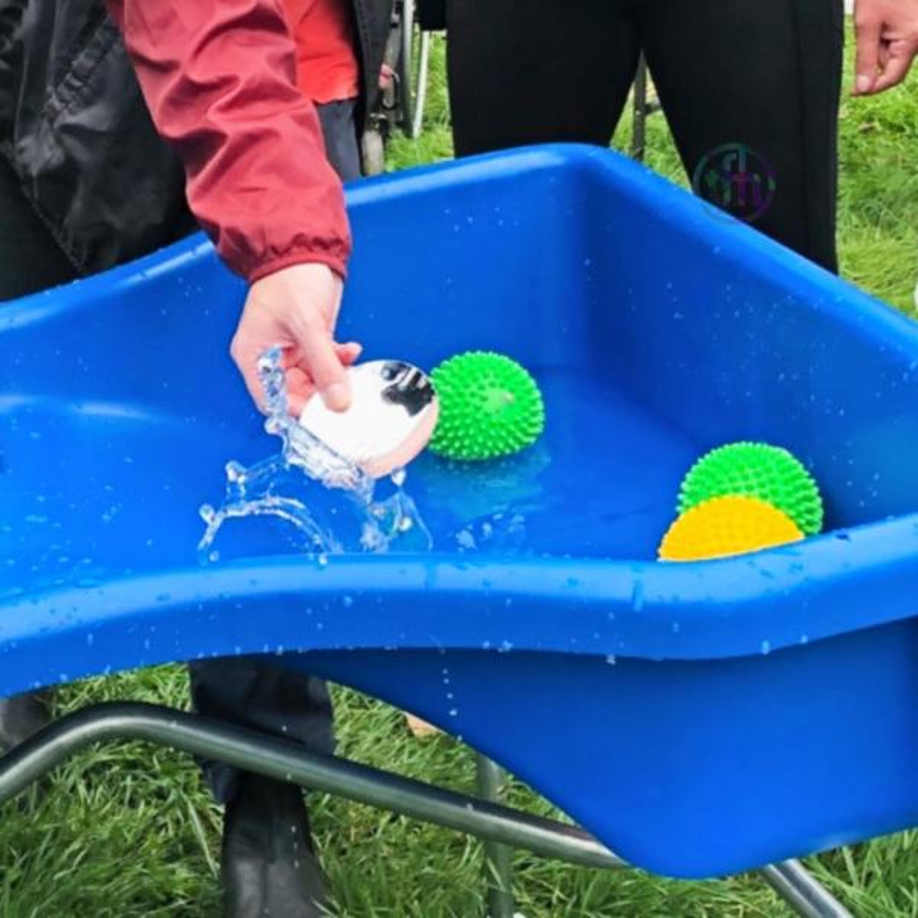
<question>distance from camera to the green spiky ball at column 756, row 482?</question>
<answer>Roughly 169 cm</answer>
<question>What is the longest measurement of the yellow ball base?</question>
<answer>Roughly 9 cm</answer>
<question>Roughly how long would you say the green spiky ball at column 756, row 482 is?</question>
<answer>Roughly 9 cm</answer>
